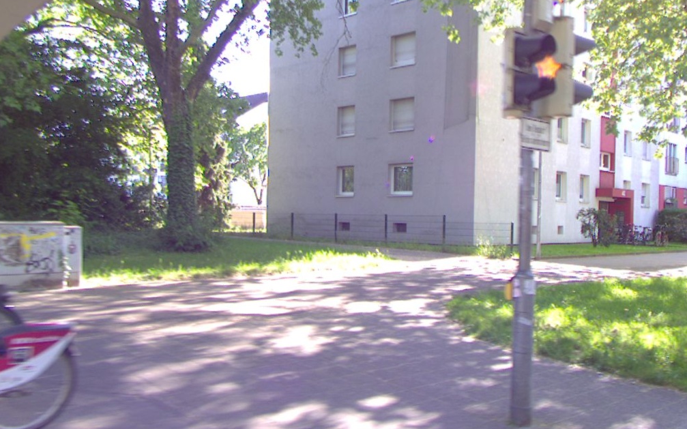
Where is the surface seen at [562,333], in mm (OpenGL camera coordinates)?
(2516, -1322, -7781)

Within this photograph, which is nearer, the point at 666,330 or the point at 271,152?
the point at 666,330

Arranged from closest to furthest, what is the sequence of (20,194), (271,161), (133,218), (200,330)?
(200,330) < (20,194) < (133,218) < (271,161)

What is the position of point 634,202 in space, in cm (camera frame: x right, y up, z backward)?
(1567, 59, -3672)

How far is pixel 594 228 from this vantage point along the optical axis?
95.2ft

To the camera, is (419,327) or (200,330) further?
(419,327)

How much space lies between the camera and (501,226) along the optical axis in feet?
93.5

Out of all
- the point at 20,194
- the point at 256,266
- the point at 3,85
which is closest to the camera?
the point at 256,266

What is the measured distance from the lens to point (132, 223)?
2495 cm

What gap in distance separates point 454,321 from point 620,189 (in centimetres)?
2947

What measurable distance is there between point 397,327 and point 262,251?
10170mm

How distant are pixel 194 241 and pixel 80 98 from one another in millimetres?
7058

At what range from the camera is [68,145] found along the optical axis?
21269 mm

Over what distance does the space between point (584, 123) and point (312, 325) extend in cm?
2933

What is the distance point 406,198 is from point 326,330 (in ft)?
71.6

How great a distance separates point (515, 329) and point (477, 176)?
1946 centimetres

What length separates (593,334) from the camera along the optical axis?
8165mm

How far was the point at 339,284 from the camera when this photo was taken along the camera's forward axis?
40.3ft

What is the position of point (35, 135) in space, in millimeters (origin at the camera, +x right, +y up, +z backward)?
(-10418, 2583, -22875)

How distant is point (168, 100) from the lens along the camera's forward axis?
57.9 ft

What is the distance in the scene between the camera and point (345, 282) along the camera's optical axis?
12632 mm

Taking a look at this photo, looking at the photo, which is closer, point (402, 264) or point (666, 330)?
point (666, 330)

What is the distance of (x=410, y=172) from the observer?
30112mm
